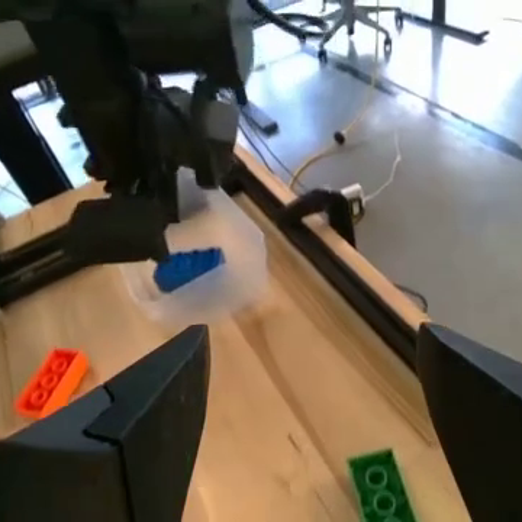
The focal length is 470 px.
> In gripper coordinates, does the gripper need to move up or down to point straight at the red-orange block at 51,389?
Down.
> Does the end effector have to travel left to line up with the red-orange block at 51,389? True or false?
True.
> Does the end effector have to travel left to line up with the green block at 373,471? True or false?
False.
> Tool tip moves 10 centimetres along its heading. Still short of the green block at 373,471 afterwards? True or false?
True.
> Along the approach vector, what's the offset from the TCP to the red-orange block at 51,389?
24.9 centimetres.
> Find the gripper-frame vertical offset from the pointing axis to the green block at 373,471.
18.0 centimetres down.
